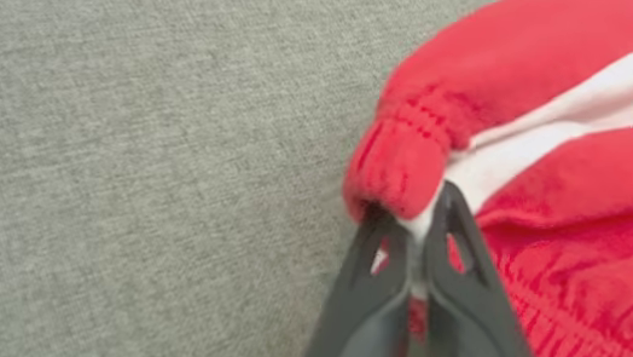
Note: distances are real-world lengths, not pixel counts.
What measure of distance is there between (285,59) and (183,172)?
0.05 meters

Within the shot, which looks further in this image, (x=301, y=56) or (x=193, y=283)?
(x=301, y=56)

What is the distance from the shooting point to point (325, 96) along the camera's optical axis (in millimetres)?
166

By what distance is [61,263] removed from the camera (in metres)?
0.13

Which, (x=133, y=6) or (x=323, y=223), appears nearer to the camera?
(x=323, y=223)

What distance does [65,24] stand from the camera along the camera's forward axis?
0.524 ft

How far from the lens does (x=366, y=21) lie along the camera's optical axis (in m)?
0.19

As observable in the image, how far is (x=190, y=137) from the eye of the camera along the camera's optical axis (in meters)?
0.15

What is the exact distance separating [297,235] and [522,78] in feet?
0.24

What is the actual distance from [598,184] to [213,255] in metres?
0.09

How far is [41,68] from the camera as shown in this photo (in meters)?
0.15

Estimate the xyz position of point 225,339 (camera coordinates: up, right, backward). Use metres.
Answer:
(-0.033, -0.018, -0.125)

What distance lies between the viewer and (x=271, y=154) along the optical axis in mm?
152

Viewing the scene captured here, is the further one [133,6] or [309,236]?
[133,6]

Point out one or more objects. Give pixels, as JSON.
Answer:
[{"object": "waistband", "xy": [400, 155]}]

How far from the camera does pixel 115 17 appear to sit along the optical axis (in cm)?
16.5

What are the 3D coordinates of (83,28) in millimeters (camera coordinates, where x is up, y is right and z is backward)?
(39, -60, -160)

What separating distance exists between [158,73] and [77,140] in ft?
0.09
